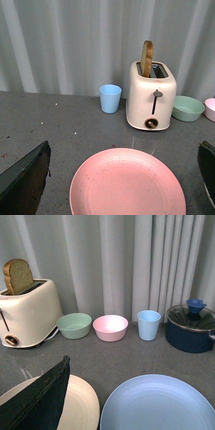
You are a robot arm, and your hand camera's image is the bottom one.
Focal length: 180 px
Lining my fingers up with the light blue plate near (160, 405) takes a sideways move of 2.5 inches right.
The depth of the dark blue lidded pot near (194, 327) is 19.6 inches.
In the gripper's frame, the light blue plate near (160, 405) sits relative to its pointing line, up or down, at 10.6 inches down.
